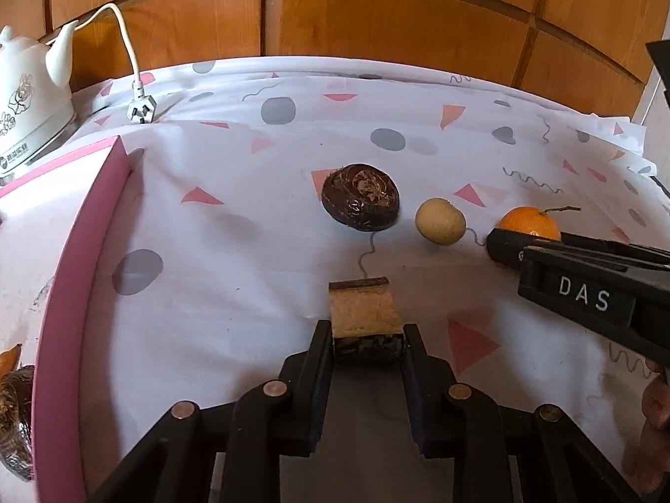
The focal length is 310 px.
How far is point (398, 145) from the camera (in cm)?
24.3
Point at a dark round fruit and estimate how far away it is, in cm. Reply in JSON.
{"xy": [357, 195], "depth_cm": 15.8}
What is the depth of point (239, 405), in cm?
6.9
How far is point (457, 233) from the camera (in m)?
0.159
